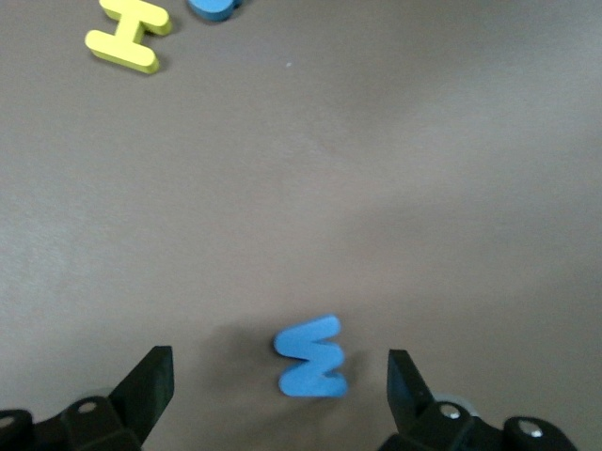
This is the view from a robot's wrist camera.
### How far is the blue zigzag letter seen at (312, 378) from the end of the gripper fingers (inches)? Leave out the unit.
0.7

